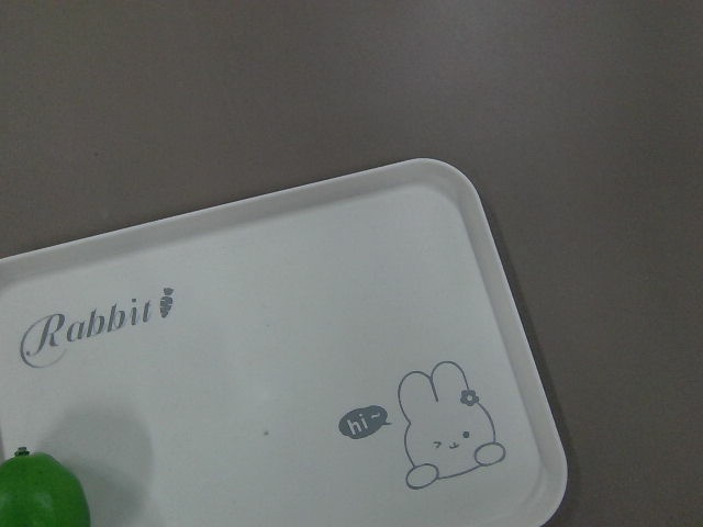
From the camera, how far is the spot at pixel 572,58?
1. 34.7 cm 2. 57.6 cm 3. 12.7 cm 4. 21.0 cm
1.
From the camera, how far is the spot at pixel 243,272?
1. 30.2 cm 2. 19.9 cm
1.
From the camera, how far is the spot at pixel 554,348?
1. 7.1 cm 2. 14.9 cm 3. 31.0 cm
3.
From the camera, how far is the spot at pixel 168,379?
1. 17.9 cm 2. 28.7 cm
2.
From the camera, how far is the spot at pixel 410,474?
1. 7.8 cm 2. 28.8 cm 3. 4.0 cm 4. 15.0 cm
2.
